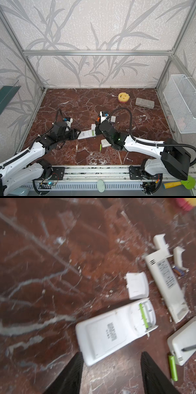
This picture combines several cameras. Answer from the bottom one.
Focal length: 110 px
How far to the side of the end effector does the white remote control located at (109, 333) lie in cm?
left: 0.3
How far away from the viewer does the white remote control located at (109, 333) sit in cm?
16.2
